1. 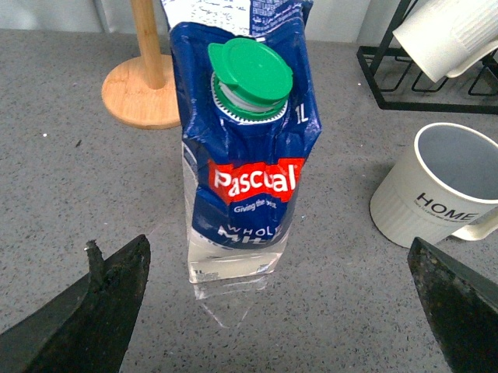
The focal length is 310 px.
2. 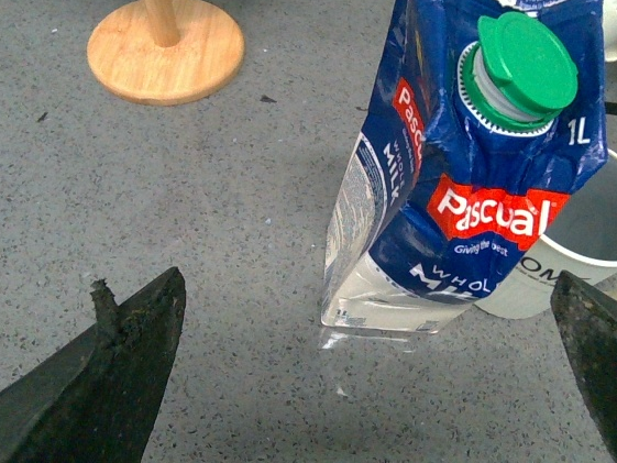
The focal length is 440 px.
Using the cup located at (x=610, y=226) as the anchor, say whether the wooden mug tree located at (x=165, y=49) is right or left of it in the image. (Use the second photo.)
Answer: left
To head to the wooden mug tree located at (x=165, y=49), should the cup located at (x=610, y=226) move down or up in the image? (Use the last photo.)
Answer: up
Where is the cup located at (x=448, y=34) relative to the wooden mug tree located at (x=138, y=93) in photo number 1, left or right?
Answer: right
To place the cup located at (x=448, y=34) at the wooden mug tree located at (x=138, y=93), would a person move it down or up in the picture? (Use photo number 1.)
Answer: down
